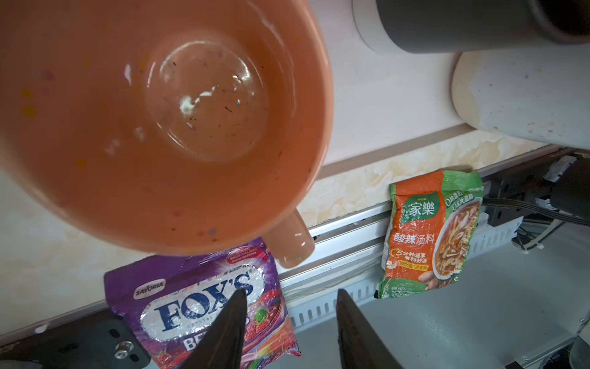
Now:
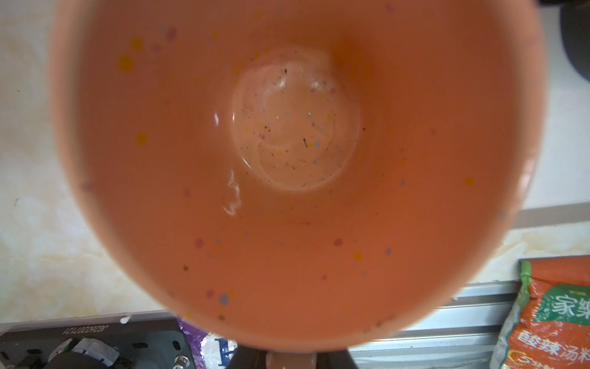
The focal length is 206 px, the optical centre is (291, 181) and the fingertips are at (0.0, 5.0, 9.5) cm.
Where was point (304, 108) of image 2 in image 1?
[209, 83]
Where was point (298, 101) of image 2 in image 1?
[200, 80]
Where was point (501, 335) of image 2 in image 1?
[385, 241]
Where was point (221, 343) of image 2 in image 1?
[162, 311]
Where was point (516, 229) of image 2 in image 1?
[380, 161]
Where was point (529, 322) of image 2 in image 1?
[398, 226]
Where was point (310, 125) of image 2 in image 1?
[222, 93]
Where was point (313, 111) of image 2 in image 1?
[216, 80]
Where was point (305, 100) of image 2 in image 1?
[205, 75]
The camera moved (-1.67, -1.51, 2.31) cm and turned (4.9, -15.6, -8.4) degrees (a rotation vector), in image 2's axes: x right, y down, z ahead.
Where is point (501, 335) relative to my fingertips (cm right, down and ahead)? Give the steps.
In image 1: (385, 241)
Lens distortion: small
Corrected for the turn = (385, 241) rotated by (-4.9, 15.6, 8.4) degrees = (455, 295)
Parallax in x = 455 - 501 = -46 px
Pixels from centre = 455 - 291 = 164 px
Depth = (focal length * move right - pixels from centre * move ahead) / parallax = (206 * (-1.67) - 164 * 2.31) / (-46) = (-344.02 - 378.84) / (-46) = -722.86 / (-46) = 15.7 cm
Right of the camera: about 16.0 cm
Down from the camera: about 11.1 cm
From the fingertips = (right, down, depth) - fingertips = (16.0, 11.1, 15.7) - (0.0, 5.0, 9.5) = (16.0, 6.1, 6.2) cm
Would the fingertips close on that exact spot? no
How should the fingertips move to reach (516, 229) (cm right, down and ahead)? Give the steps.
In image 1: (380, 161)
Lens distortion: small
Corrected for the turn = (380, 161) rotated by (-4.9, 15.6, 8.4) degrees = (458, 197)
Parallax in x = 458 - 516 = -58 px
Pixels from centre = 458 - 291 = 167 px
Depth = (focal length * move right - pixels from centre * move ahead) / parallax = (206 * (-1.67) - 167 * 2.31) / (-58) = (-344.02 - 385.77) / (-58) = -729.79 / (-58) = 12.6 cm
Right of the camera = (x - centre x) * depth / focal length = (516 - 291) * 12.6 / 206 = 13.8 cm
Down from the camera = (y - centre y) * depth / focal length = (229 - 181) * 12.6 / 206 = 2.9 cm
From the fingertips = (right, down, depth) - fingertips = (13.8, 2.9, 12.6) - (0.0, 5.0, 9.5) = (13.8, -2.1, 3.1) cm
Would the fingertips close on that exact spot? no
